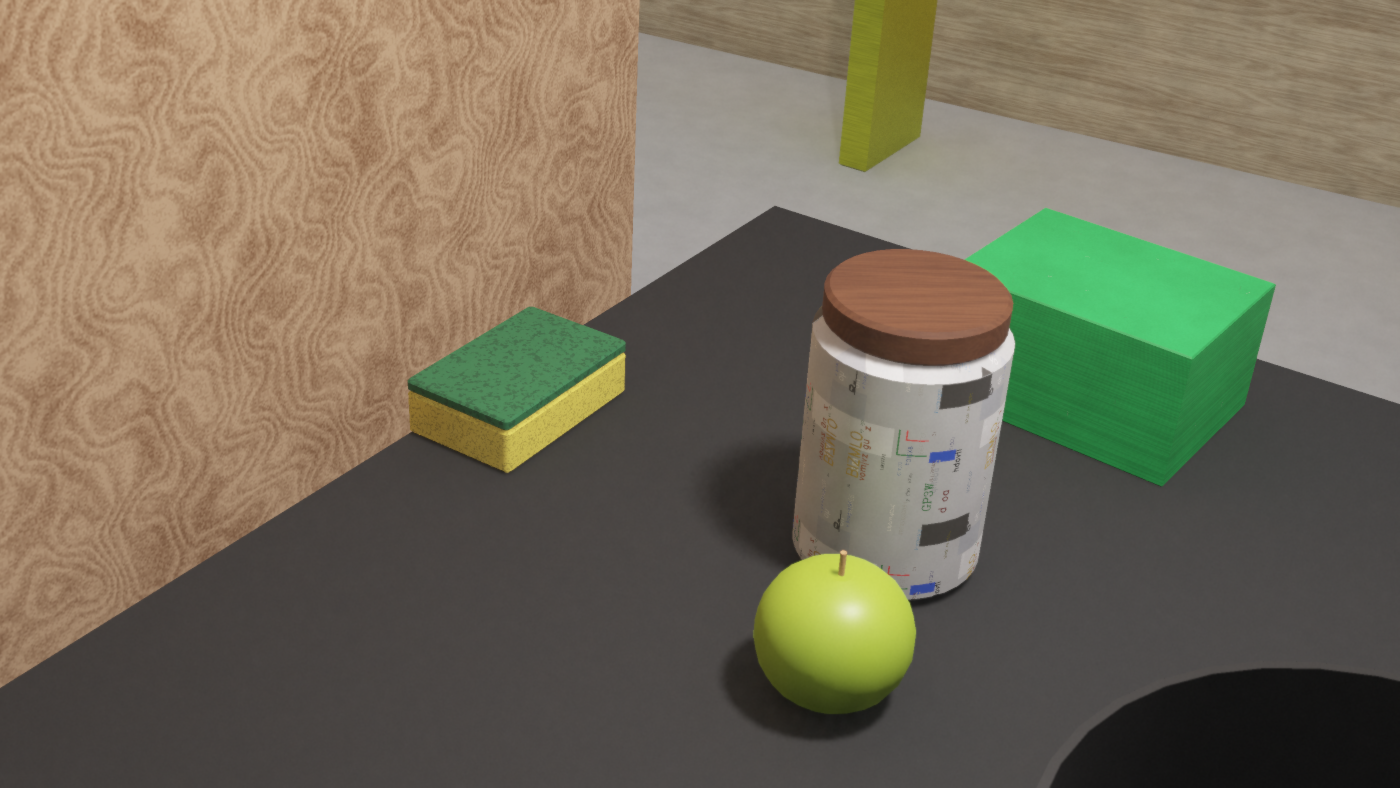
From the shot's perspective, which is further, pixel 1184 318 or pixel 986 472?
pixel 1184 318

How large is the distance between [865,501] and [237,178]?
356mm

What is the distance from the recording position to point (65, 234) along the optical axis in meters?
0.72

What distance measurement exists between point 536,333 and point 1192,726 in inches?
16.33

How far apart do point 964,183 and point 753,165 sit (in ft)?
1.17

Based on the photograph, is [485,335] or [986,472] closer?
[986,472]

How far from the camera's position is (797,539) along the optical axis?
69.9cm

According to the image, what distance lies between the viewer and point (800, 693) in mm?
602

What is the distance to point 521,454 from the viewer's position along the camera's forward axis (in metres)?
0.76

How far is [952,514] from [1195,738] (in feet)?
0.60

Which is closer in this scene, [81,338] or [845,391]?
[845,391]

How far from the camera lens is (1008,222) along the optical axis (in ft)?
8.51

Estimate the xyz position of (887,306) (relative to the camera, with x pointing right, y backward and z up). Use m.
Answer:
(0.073, -0.632, 0.034)

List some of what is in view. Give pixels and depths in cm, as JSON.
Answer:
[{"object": "box", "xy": [1123, 342], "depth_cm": 75.1}, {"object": "jar", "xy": [904, 415], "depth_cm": 63.0}]

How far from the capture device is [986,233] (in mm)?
2556

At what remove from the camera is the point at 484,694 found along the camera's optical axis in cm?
62.4

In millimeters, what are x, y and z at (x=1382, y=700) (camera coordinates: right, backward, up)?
(205, -485, -92)

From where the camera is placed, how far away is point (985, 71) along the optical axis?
2972mm
